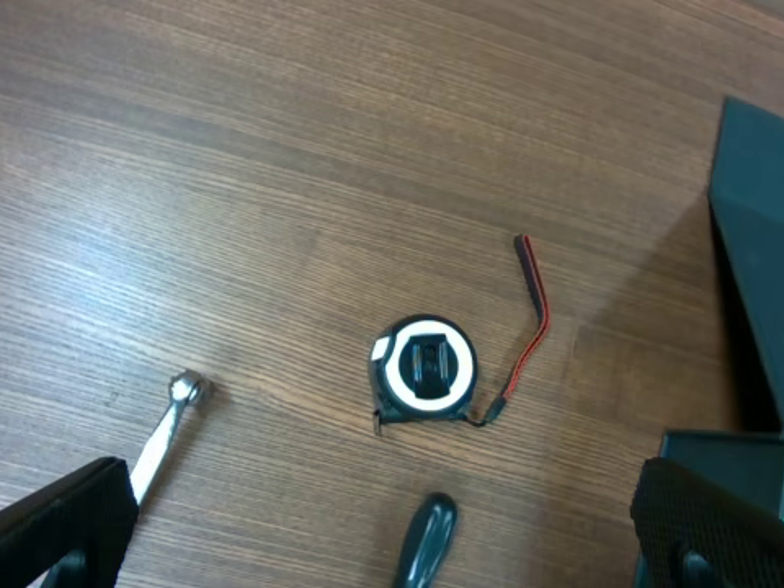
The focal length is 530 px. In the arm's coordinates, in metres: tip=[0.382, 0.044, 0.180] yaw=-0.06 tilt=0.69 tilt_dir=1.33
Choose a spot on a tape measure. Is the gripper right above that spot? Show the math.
Tape measure: at (422, 358)
Spot straight below the gripper: (330, 437)
Error right in the image ≈ 0.042 m
Error up in the image ≈ 0.040 m
Image right, in the arm's axes = (cos(yaw), sin(yaw)) = (cos(-0.06), sin(-0.06)) = (0.998, -0.060)
Image up, in the arm's axes = (-sin(yaw), cos(yaw)) = (0.060, 0.998)
Move = error right * image right + error up * image up = 0.042 * (0.998, -0.060) + 0.040 * (0.060, 0.998) = (0.044, 0.037) m
Target = tip + move = (0.382, 0.044) + (0.044, 0.037) = (0.426, 0.081) m
Distance to move = sqrt(0.044^2 + 0.037^2) = 0.057 m
Lined up (within 0.02 m)? 0.057 >= 0.02, so no
